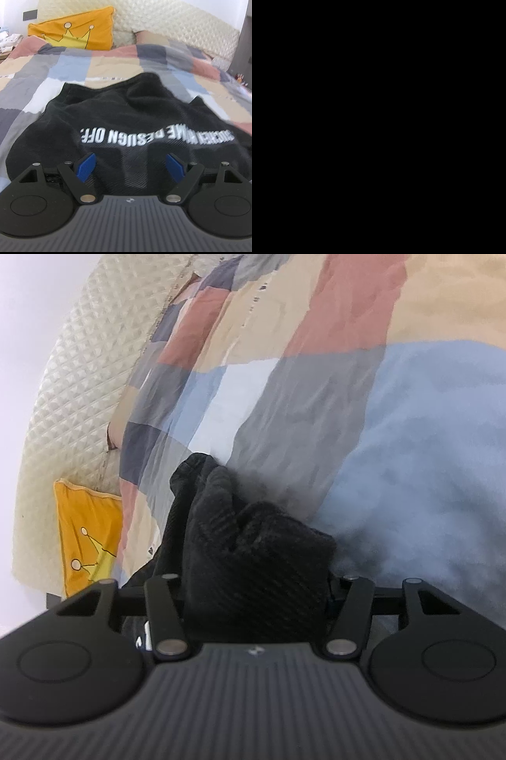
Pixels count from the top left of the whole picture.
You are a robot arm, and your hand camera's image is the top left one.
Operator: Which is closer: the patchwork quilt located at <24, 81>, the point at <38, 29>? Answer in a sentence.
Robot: Of the patchwork quilt located at <24, 81> and the point at <38, 29>, the camera is closer to the patchwork quilt located at <24, 81>.
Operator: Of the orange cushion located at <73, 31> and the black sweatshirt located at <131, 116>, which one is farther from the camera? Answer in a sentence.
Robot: Between the black sweatshirt located at <131, 116> and the orange cushion located at <73, 31>, the more distant from the lens is the orange cushion.
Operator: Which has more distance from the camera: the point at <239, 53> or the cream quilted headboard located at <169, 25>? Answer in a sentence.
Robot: Comparing how far the cream quilted headboard located at <169, 25> and the point at <239, 53> are from the camera, the farther is the point at <239, 53>.
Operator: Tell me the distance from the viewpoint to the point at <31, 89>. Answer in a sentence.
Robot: Measured from the camera, the point at <31, 89> is 391 mm away.
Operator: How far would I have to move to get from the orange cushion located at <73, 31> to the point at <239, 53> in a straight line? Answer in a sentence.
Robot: From the orange cushion located at <73, 31> to the point at <239, 53> it is 1576 mm.
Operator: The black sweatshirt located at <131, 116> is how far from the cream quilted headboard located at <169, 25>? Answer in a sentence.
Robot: The cream quilted headboard located at <169, 25> and the black sweatshirt located at <131, 116> sit about 1031 mm from each other.
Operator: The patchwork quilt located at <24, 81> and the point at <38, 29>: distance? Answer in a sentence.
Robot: Measured point to point, the patchwork quilt located at <24, 81> and the point at <38, 29> are 625 mm apart.
